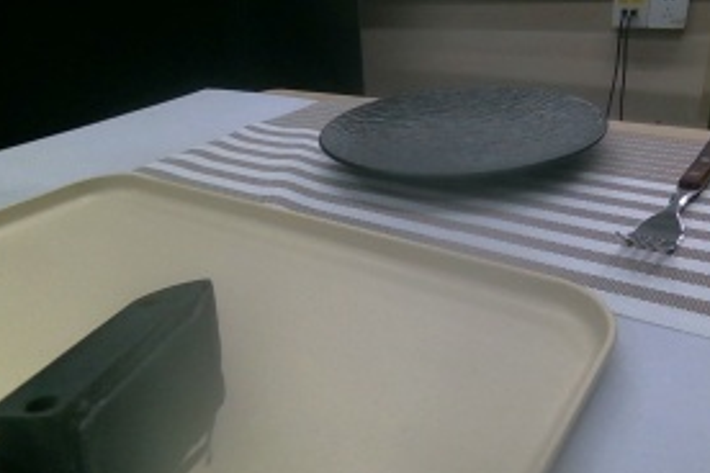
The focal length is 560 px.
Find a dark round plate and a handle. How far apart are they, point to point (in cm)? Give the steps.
Dark round plate: pixel (446, 132), depth: about 44.2 cm
Handle: pixel (695, 178), depth: about 32.7 cm
Difference in the image plane: about 15.2 cm
Depth difference = 44.2 - 32.7 = 11.5 cm
Distance = sqrt(difference in the image plane^2 + depth difference^2) = sqrt(15.2^2 + 11.5^2) = 19.1 cm
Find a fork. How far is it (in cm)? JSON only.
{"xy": [659, 232], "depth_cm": 28.9}
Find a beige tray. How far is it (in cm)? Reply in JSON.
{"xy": [415, 353], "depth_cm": 21.6}
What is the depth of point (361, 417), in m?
0.189
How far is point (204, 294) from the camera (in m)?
0.083
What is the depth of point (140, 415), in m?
0.067
